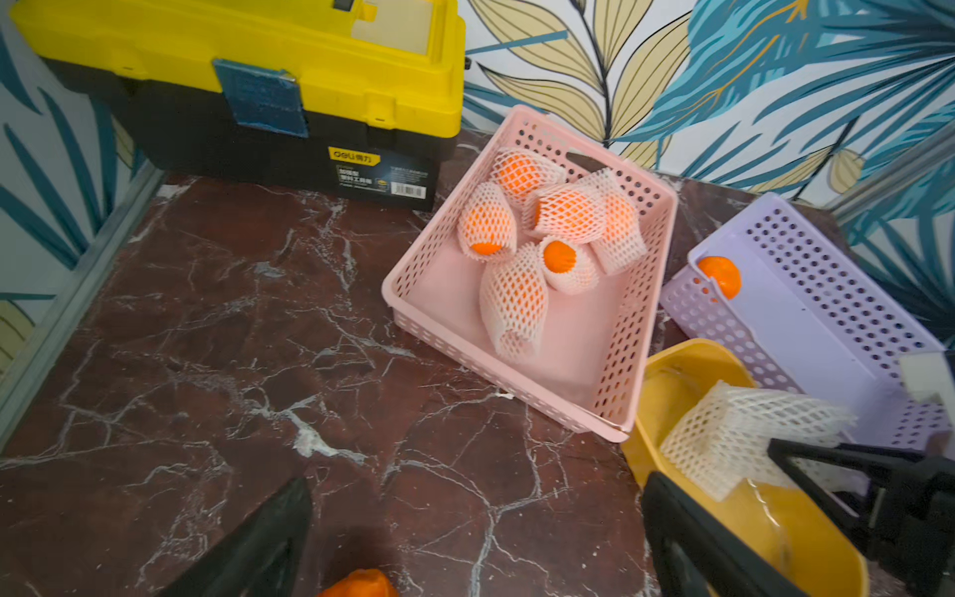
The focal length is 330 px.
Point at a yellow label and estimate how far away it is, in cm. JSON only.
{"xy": [339, 154], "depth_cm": 36.8}
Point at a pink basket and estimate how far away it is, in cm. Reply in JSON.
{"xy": [582, 380], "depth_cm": 39.5}
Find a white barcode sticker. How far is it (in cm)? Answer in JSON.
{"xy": [399, 189], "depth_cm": 41.3}
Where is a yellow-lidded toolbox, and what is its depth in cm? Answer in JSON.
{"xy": [343, 75], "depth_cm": 29.7}
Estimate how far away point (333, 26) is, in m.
0.297
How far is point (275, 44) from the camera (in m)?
0.281
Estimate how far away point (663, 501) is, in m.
0.084
